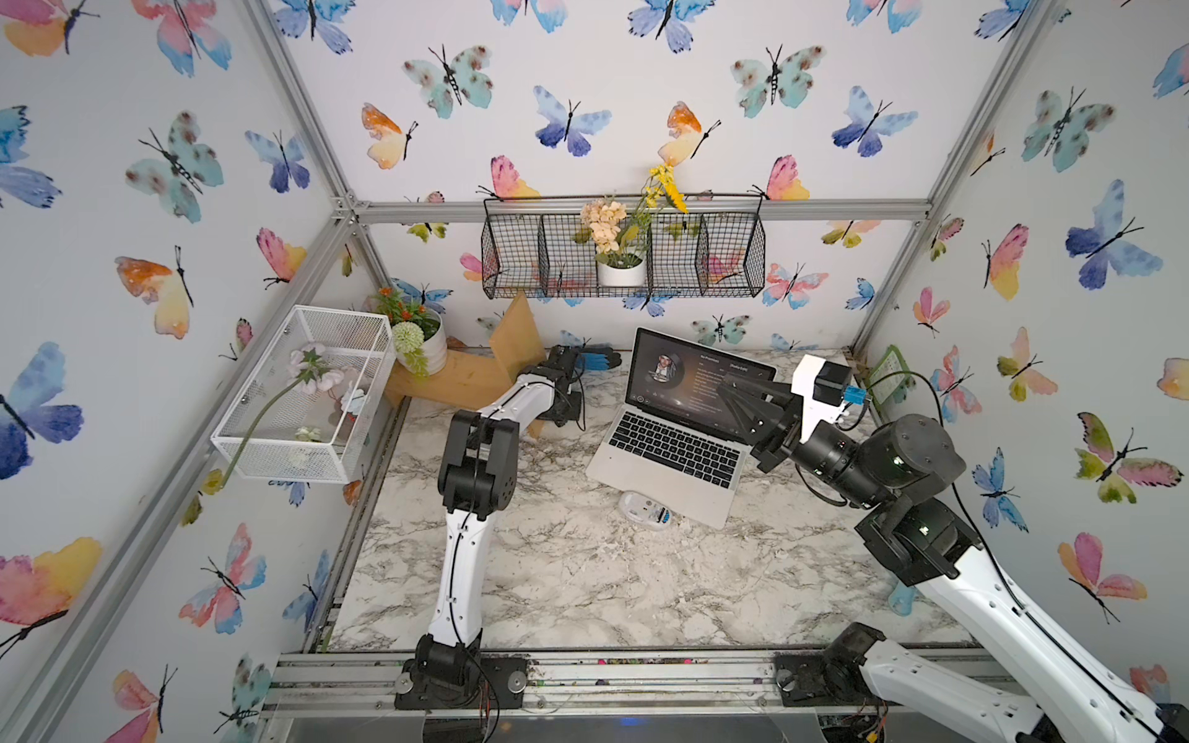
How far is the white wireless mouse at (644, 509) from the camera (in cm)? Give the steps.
Endpoints: (619, 499), (670, 519)
Real size: about 10.8 cm
Size in pixels = sqrt((670 - 619)^2 + (519 - 499)^2) = 55 px
Focal length: about 470 px
Distance from the camera = focal length * real size / size in pixels = 470 * 10.8 / 55 = 92.3 cm
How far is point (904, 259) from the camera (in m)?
1.03
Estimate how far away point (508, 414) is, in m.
0.67
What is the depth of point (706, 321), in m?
1.20
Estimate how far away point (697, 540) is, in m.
0.91
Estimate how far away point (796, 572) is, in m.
0.87
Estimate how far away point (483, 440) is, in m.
0.67
